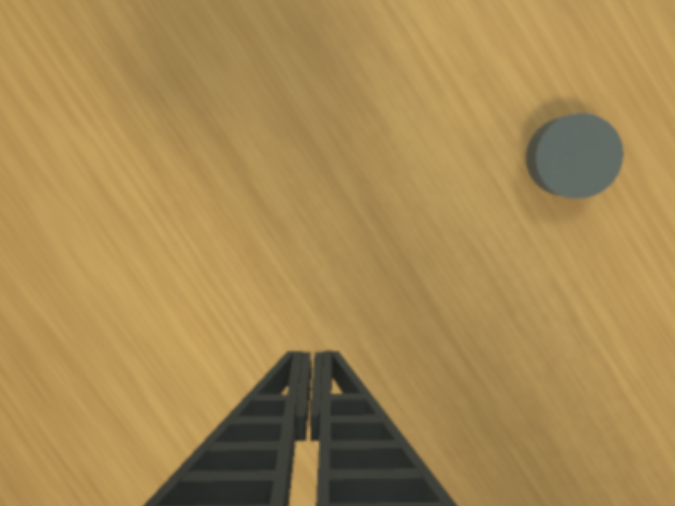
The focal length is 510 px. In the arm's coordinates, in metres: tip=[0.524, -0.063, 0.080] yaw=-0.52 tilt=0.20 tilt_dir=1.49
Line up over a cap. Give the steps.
Cap: at (575, 155)
Spot straight below the gripper: (346, 265)
Gap right in the picture ≈ 0.097 m
Gap up in the picture ≈ 0.051 m
Picture right, in the arm's axes = (cos(yaw), sin(yaw)) = (cos(-0.52), sin(-0.52)) = (0.868, -0.497)
Picture up, in the arm's axes = (-sin(yaw), cos(yaw)) = (0.497, 0.868)
Move = gap right × picture right + gap up × picture up = 0.097 × (0.868, -0.497) + 0.051 × (0.497, 0.868) = (0.110, -0.004) m
Goal = tip + move = (0.524, -0.063) + (0.110, -0.004) = (0.634, -0.067) m
Distance to move = √(0.110² + (-0.004)²) = 0.110 m
Already lined up (within 0.02 m)? 0.110 ≥ 0.02, so no
